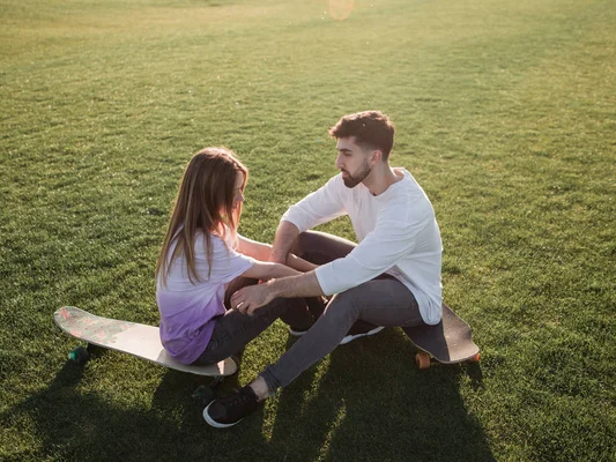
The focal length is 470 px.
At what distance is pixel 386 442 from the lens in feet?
11.5

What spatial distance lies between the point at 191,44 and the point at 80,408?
18662 millimetres

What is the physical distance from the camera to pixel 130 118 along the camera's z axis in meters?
10.7

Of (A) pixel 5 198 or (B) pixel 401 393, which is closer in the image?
(B) pixel 401 393

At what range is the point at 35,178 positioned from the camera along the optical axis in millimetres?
7619

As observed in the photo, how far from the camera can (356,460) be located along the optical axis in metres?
3.41

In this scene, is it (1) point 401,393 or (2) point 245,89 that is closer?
(1) point 401,393

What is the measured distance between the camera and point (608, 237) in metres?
6.03

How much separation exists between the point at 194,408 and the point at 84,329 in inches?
51.4

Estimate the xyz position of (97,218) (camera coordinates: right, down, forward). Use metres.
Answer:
(-2.94, -0.17, 6.50)

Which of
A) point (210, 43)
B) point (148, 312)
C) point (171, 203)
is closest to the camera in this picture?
point (148, 312)

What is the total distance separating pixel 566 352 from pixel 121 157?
24.9 ft

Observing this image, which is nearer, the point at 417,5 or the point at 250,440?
the point at 250,440

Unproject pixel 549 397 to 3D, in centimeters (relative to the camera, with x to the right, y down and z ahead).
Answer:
(197, 136, 386)

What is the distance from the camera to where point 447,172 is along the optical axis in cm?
810

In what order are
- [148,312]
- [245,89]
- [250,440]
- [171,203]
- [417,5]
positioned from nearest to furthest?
[250,440] → [148,312] → [171,203] → [245,89] → [417,5]

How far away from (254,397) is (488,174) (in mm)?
6000

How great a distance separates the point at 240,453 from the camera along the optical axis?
344cm

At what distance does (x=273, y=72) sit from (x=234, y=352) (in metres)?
13.1

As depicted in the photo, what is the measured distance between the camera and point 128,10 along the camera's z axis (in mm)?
29270

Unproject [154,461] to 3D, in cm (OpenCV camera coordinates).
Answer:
(-111, 166, 336)

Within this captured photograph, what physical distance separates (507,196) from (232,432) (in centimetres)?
549

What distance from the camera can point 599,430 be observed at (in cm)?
359
